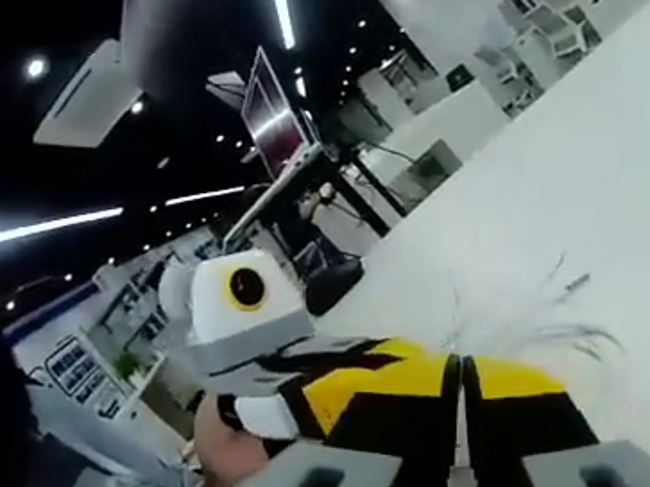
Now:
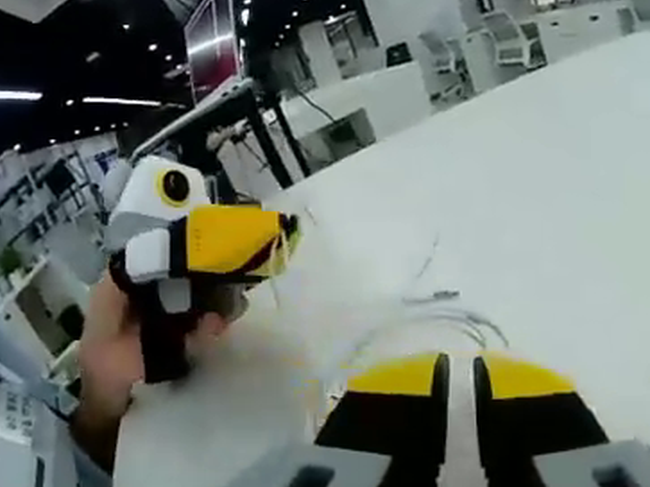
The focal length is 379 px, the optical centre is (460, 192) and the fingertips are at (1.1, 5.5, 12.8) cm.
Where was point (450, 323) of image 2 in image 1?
[562, 339]
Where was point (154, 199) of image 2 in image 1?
[226, 308]
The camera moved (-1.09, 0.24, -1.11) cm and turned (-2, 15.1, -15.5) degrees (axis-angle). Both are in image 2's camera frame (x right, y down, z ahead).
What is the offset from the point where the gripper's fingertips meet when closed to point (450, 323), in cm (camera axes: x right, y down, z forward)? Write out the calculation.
Same point in image 1: (562, 339)
Lens distortion: too large to triangulate
Estimated depth ≈ 18.4 cm
Right of the camera ≈ -0.5 cm
Down from the camera ≈ 6.6 cm
Offset = (right, down, depth) - fingertips = (-0.5, 6.6, 18.4) - (1.1, 5.5, 12.8) = (-1.6, 1.1, 5.6) cm
Is that point where the fingertips would close? no
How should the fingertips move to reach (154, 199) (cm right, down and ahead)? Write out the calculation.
Same point in image 1: (226, 308)
Lens distortion: too large to triangulate
Estimated depth ≈ 18.2 cm
Right of the camera ≈ -19.3 cm
Down from the camera ≈ 0.4 cm
Offset = (right, down, depth) - fingertips = (-19.3, 0.4, 18.2) - (1.1, 5.5, 12.8) = (-20.4, -5.1, 5.4) cm
Is that point where the fingertips would close? no
